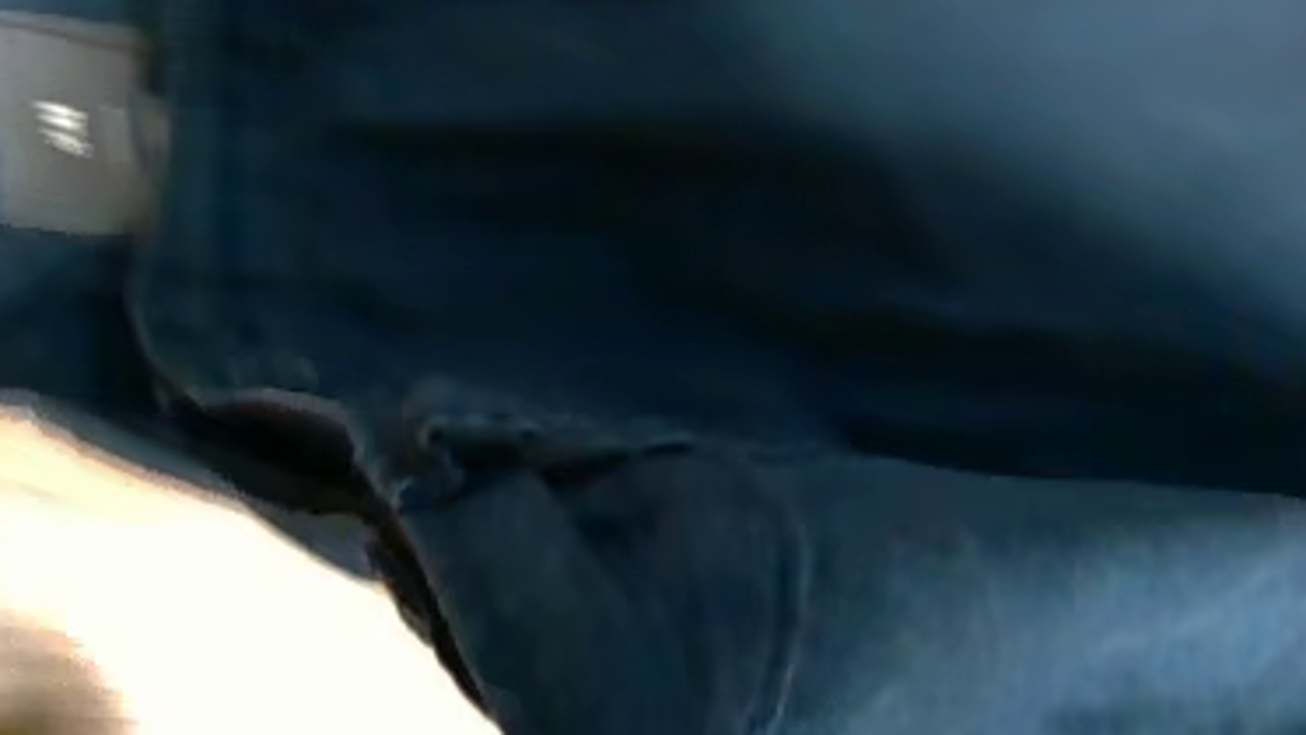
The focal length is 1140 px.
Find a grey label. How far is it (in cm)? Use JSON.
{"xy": [54, 68], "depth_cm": 22.0}
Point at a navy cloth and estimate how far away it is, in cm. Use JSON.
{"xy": [926, 260], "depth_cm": 29.6}
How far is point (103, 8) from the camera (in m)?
0.22
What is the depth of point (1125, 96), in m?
0.30
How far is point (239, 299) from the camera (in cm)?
23.3
